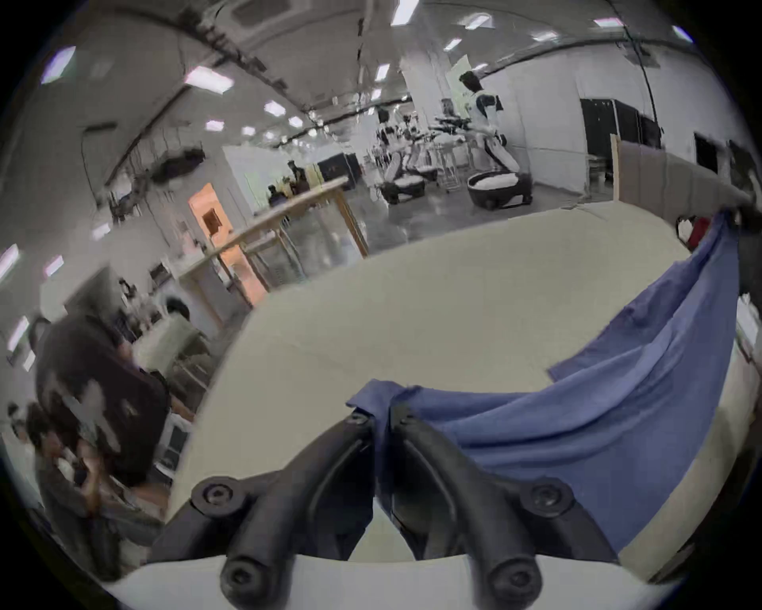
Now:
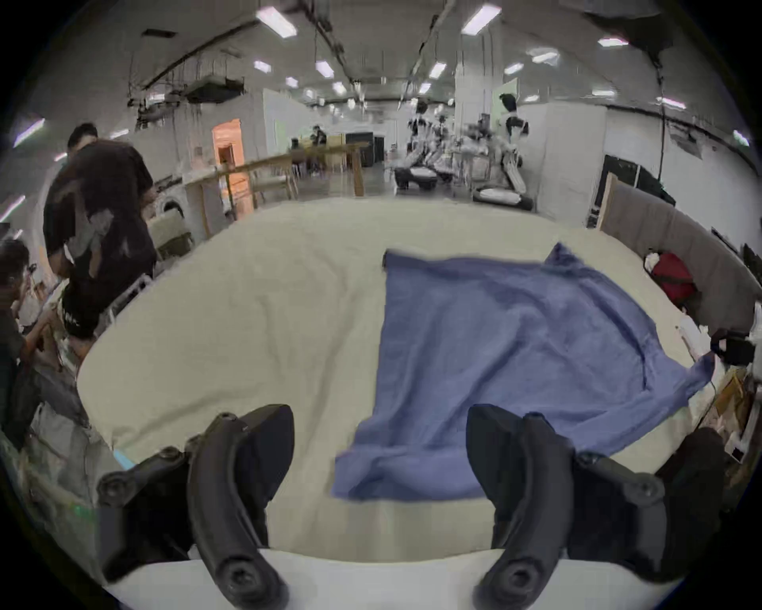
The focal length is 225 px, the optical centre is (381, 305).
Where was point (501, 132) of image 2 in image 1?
[474, 116]
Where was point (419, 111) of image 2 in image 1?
[383, 120]
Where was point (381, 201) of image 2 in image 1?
[390, 258]
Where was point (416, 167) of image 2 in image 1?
[400, 177]
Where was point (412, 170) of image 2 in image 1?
[397, 182]
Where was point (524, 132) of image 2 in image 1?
[498, 109]
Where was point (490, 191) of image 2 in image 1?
[485, 181]
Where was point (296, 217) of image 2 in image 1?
[302, 314]
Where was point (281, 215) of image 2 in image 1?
[285, 312]
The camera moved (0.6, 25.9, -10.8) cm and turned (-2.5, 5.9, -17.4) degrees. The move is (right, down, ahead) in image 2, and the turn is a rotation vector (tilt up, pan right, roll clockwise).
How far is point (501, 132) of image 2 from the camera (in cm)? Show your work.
In image 1: (474, 116)
Lens distortion: too large to triangulate
Depth by eye: about 177.3 cm
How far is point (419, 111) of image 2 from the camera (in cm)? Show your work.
In image 1: (383, 120)
Lens distortion: too large to triangulate
Depth by eye: about 267.7 cm
